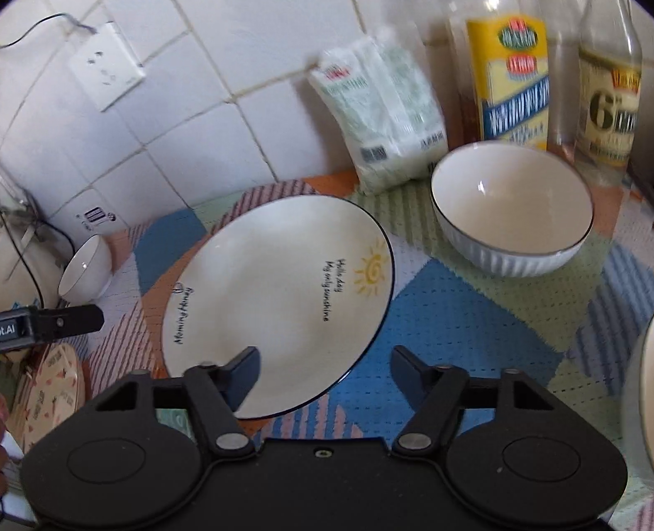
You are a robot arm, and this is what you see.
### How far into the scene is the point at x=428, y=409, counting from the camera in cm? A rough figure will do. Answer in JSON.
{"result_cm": 7}

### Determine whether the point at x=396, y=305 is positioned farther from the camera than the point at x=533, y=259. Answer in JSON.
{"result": true}

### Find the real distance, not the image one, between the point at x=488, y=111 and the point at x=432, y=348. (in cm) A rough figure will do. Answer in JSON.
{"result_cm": 18}

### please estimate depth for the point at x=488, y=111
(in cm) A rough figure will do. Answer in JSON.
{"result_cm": 19}

